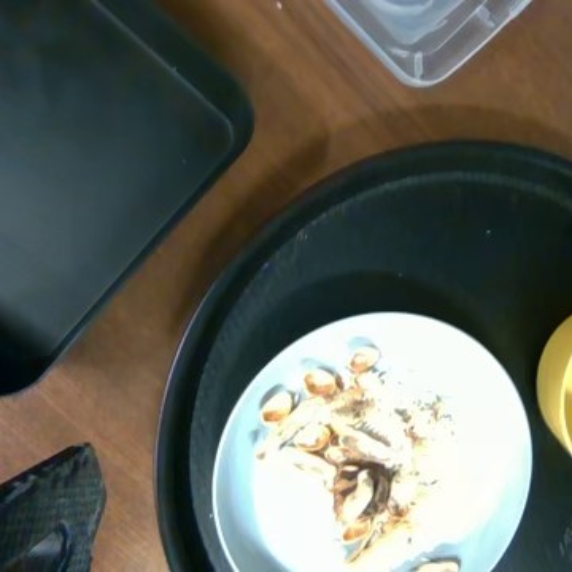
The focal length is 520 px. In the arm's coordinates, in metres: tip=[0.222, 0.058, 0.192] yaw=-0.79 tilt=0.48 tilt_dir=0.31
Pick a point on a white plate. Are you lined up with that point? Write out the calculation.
White plate: at (272, 521)
Going straight down, the gripper lands at: (272, 335)
Offset right in the image ≈ 0.000 m
Offset up in the image ≈ -0.107 m
Image right, in the arm's axes = (cos(yaw), sin(yaw)) = (cos(-0.79), sin(-0.79)) = (0.704, -0.710)
Image up, in the arm's axes = (-sin(yaw), cos(yaw)) = (0.710, 0.704)
Move = offset right * image right + offset up * image up = 0.000 * (0.704, -0.710) + (-0.107) * (0.710, 0.704) = (-0.076, -0.075) m
Goal = tip + move = (0.222, 0.058) + (-0.076, -0.075) = (0.146, -0.017) m
Distance to move = sqrt((-0.076)^2 + (-0.075)^2) = 0.107 m
Lined up (within 0.02 m)? 0.107 >= 0.02, so no
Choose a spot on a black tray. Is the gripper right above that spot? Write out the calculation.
Black tray: at (50, 124)
Going straight down, the gripper lands at: (272, 335)
Offset right in the image ≈ -0.113 m
Offset up in the image ≈ 0.110 m
Image right, in the arm's axes = (cos(yaw), sin(yaw)) = (cos(-0.79), sin(-0.79)) = (0.704, -0.710)
Image up, in the arm's axes = (-sin(yaw), cos(yaw)) = (0.710, 0.704)
Move = offset right * image right + offset up * image up = -0.113 * (0.704, -0.710) + 0.110 * (0.710, 0.704) = (-0.001, 0.158) m
Goal = tip + move = (0.222, 0.058) + (-0.001, 0.158) = (0.221, 0.216) m
Distance to move = sqrt((-0.001)^2 + 0.158^2) = 0.158 m
Lined up (within 0.02 m)? 0.158 >= 0.02, so no
